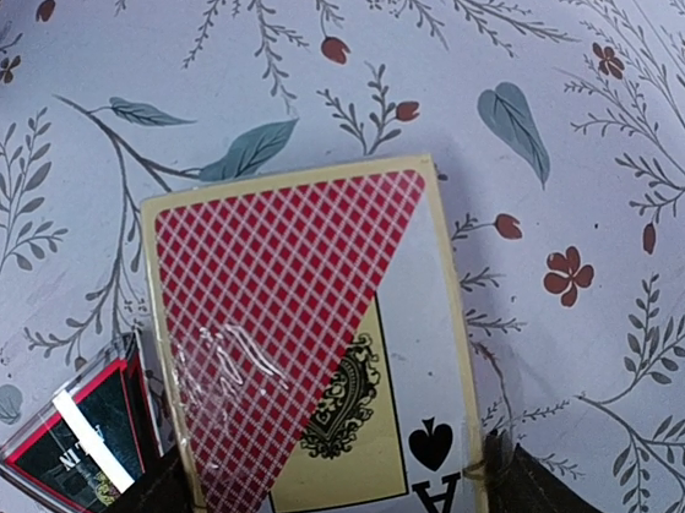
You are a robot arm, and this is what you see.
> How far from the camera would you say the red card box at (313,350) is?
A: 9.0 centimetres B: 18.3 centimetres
A: 9.0 centimetres
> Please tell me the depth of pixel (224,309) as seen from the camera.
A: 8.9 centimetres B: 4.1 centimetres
A: 8.9 centimetres
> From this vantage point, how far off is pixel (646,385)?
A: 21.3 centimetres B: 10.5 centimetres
B: 10.5 centimetres
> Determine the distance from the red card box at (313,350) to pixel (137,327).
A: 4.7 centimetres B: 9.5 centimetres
A: 4.7 centimetres
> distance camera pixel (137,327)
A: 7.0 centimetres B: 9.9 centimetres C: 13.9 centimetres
B: 9.9 centimetres
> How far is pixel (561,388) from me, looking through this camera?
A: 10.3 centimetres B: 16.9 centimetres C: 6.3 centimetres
A: 10.3 centimetres
